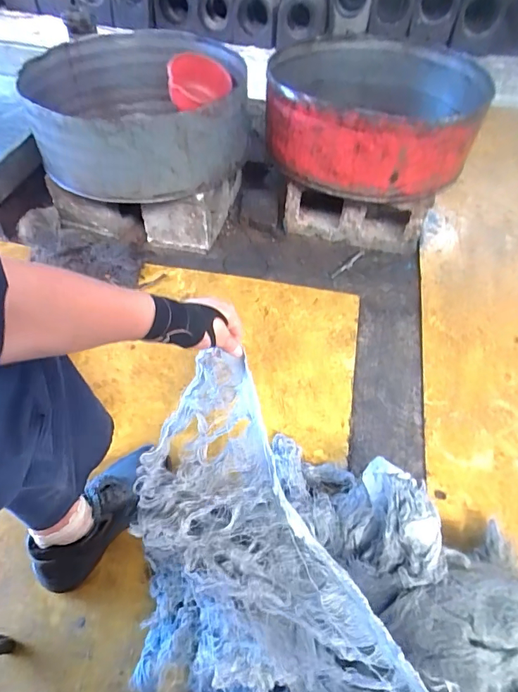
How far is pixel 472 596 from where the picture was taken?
512mm

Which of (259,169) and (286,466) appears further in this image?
(259,169)

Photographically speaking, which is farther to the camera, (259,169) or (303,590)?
(259,169)

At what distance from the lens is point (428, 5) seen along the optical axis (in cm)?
219.7

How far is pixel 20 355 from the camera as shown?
34.5 centimetres

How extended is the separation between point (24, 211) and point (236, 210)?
2.084 ft

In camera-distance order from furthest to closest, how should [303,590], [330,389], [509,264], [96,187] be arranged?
1. [509,264]
2. [96,187]
3. [330,389]
4. [303,590]

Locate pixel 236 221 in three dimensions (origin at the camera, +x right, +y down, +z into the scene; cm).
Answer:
(-6.5, -36.4, 124.9)

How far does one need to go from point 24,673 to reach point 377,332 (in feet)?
2.94

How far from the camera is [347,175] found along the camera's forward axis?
3.380 feet

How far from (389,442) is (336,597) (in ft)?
1.60

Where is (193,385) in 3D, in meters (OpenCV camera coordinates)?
(-0.094, 0.057, 0.614)

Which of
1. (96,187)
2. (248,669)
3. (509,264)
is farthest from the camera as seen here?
(509,264)

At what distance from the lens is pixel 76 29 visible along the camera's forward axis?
182.3 centimetres

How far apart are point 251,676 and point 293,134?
1.03 meters

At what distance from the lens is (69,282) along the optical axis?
349 millimetres

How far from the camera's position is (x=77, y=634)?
0.65 meters

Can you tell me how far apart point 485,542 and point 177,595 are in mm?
498

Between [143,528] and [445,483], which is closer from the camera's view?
[143,528]

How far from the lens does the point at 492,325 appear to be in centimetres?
103.5

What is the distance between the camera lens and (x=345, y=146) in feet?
3.16

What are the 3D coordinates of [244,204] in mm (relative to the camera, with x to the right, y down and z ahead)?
(-43, -422, 1268)

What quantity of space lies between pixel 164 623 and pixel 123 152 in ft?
2.92
